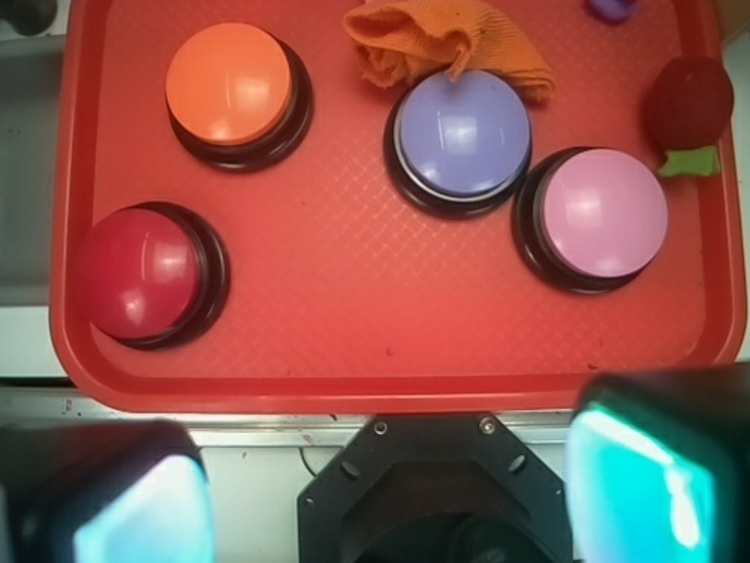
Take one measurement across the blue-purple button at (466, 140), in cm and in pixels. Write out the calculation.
Physical size ≈ 7.6 cm
Edges: (394, 144), (531, 137)
Size in the image = √((531 - 394)² + (144 - 137)²) = 137 px
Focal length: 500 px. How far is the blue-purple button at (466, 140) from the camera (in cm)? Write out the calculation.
Depth = focal length × physical size / size in the image = 500 × 7.6 / 137 = 27.7 cm
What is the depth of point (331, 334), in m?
0.294
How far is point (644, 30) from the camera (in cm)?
31.4
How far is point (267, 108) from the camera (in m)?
0.274
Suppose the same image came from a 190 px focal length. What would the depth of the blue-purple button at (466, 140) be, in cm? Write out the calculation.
Depth = focal length × physical size / size in the image = 190 × 7.6 / 137 = 10.5 cm
